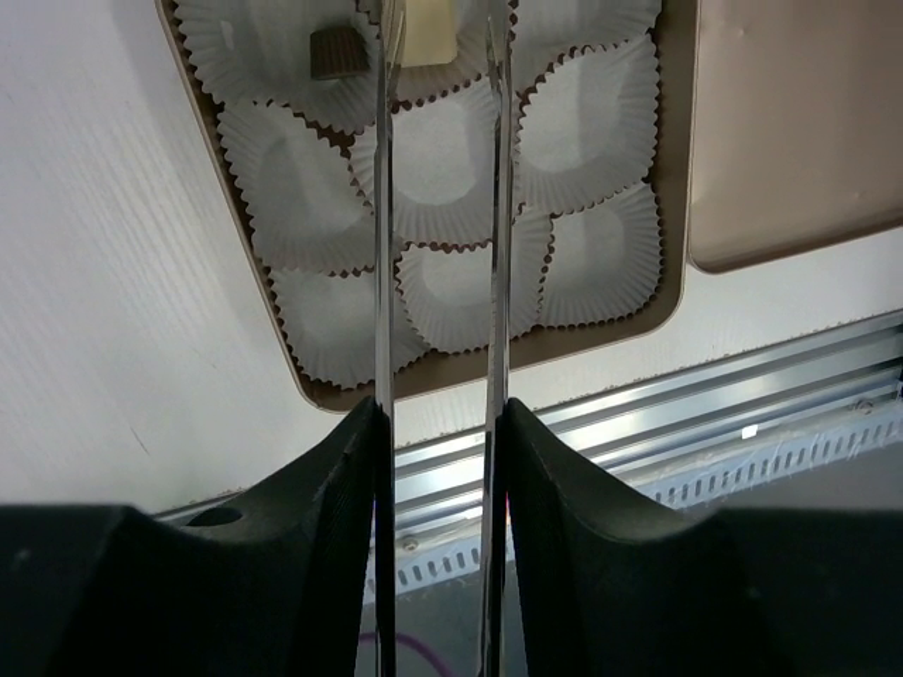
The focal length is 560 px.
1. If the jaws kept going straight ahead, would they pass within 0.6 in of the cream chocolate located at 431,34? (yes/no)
No
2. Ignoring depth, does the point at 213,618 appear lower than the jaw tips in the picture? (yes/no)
Yes.
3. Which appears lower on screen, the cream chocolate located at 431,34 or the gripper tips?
The gripper tips.
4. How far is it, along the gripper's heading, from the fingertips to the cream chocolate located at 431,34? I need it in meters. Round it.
0.15 m.
